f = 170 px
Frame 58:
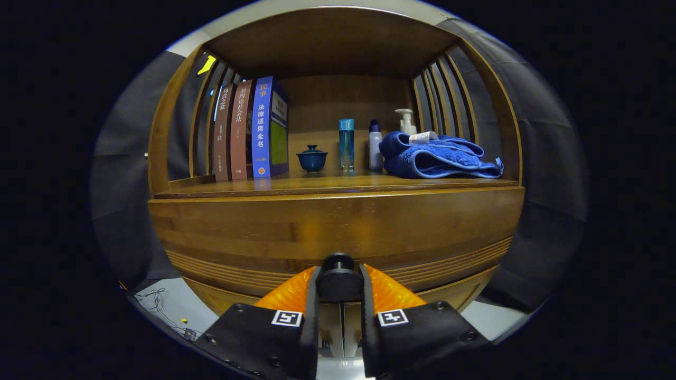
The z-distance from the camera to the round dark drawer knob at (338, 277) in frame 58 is 108mm.
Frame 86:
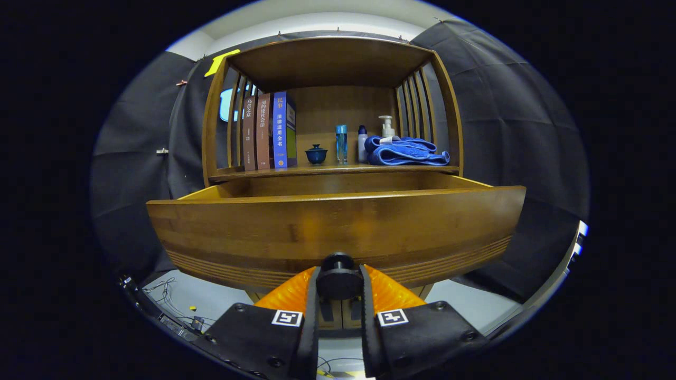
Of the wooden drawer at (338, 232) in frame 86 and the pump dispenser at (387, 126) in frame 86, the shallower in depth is the wooden drawer.
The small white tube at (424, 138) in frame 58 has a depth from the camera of 201mm.
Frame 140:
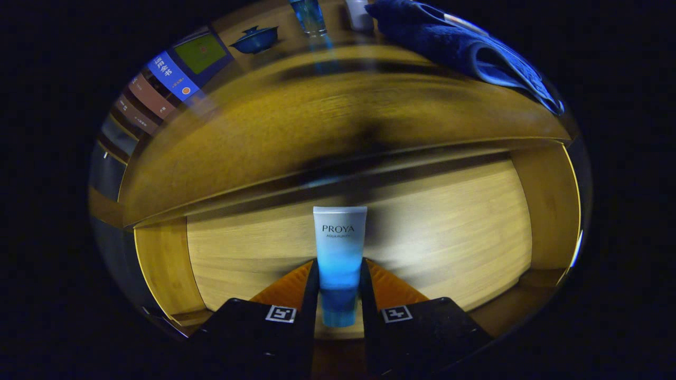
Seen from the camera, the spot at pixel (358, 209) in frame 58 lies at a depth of 142mm.
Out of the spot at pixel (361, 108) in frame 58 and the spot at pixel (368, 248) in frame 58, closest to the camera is the spot at pixel (368, 248) in frame 58.
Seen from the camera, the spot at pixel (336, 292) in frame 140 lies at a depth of 112mm.
